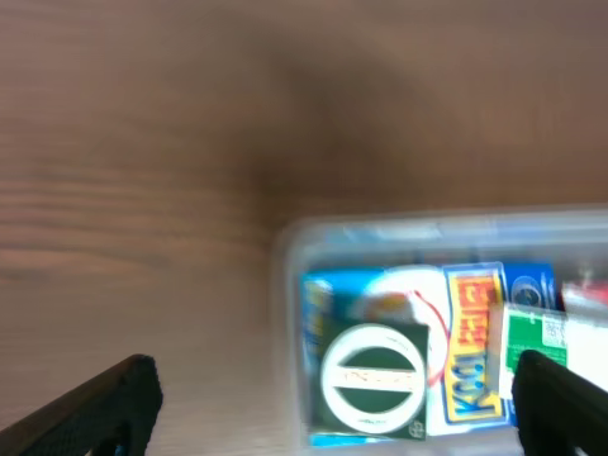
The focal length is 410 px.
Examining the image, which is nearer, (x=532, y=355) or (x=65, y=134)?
(x=532, y=355)

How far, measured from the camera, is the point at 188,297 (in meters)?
0.281

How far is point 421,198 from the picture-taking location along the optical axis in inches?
12.18

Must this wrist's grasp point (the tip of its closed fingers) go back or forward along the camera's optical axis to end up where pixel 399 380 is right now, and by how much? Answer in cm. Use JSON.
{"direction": "forward", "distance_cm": 13.2}

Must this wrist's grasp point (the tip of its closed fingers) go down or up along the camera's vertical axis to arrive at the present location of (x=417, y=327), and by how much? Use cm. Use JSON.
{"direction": "down", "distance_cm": 2.4}

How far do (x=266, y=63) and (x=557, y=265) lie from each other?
0.275 meters

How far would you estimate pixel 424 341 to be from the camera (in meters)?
0.234

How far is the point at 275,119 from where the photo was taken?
0.316 metres

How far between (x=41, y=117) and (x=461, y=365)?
1.098 ft

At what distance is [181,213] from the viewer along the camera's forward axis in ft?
0.964

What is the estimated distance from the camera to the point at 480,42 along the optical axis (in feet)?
1.139

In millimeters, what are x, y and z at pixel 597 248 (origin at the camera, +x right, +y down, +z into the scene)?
(231, 16, 310)

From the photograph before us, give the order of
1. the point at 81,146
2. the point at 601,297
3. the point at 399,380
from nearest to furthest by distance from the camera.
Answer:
the point at 399,380, the point at 601,297, the point at 81,146

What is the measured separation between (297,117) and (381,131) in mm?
67

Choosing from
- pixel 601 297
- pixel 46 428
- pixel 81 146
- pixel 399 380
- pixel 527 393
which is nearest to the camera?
pixel 46 428

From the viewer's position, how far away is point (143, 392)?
92 mm

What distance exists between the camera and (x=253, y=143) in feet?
1.018

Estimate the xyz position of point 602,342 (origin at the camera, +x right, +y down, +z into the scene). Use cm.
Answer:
(17.2, 6.6, 22.6)

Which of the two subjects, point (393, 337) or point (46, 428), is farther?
point (393, 337)

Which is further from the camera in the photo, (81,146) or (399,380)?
(81,146)

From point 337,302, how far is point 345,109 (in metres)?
0.155

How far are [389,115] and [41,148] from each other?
0.257 m

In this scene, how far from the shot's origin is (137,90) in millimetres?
313

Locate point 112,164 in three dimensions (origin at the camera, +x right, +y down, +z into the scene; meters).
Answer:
(-0.136, -0.045, 0.299)

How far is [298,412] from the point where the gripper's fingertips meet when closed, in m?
0.192

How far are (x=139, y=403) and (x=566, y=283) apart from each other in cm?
31.4

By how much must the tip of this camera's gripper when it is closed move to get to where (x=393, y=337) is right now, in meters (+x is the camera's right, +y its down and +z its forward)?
(0.047, 0.029, 0.139)
